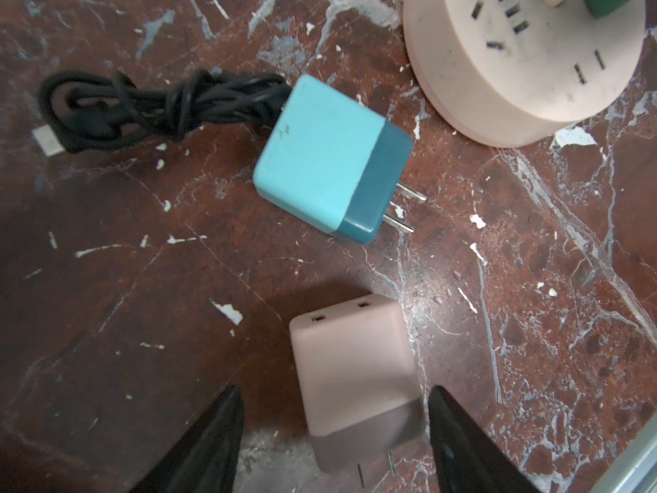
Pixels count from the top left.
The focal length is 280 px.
Tell me the distance from the viewpoint to the point at <138, 389>. Report lengths in centimetres. about 10.3 centimeters
Find out if the point at <53, 354> is farther than 4.1 centimeters from the camera yep
Measure the point at <138, 389> to the point at <590, 198>, straight line. Report lengths in centimetres. about 22.8 centimeters
Verify: the point at <241, 292> has smaller depth from the camera than the point at <219, 476>. nope
the camera and the point at <590, 198> less than 7 centimeters apart? nope
How far back from the lens is the point at <254, 223> (centimetres)? about 11.1 centimeters
Work out how far the point at <611, 125> is from the camera's viewpoint. Report lengths in centimetres. about 14.9 centimeters
Between the point at <53, 354> and the point at <611, 125>, what's the distance (centimetres)? about 27.6 centimeters
